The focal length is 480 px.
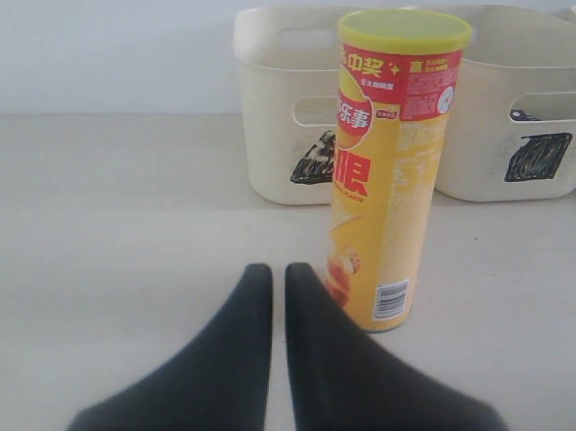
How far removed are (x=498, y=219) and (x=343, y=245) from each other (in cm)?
22.4

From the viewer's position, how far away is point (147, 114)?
67.3cm

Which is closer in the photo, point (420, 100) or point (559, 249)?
point (420, 100)

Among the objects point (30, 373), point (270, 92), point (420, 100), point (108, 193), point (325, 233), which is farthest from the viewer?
point (108, 193)

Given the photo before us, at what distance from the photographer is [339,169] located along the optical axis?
0.29m

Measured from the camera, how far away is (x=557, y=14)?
2.012ft

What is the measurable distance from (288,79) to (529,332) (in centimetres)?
26.1

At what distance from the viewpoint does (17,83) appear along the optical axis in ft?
2.09

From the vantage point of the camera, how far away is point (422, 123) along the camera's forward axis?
25.3 centimetres

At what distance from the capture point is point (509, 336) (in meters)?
0.35

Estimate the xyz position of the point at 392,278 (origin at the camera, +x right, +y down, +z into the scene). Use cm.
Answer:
(6.8, 4.1, 32.0)

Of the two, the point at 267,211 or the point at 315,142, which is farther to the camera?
the point at 267,211

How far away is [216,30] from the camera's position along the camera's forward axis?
607 mm

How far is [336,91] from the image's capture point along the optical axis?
0.40 metres

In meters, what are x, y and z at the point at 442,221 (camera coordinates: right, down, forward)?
(0.147, 0.006, 0.465)

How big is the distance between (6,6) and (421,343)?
605mm

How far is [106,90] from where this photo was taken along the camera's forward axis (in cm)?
64.9

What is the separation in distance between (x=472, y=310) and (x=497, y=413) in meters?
0.09

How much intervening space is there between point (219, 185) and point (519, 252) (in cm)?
29.5

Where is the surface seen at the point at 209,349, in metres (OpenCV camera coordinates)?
(-0.012, 0.021, 0.078)

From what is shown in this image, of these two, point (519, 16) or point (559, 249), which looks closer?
point (559, 249)

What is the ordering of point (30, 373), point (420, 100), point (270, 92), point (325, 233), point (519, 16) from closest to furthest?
point (420, 100) → point (30, 373) → point (270, 92) → point (325, 233) → point (519, 16)

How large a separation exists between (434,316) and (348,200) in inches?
5.14
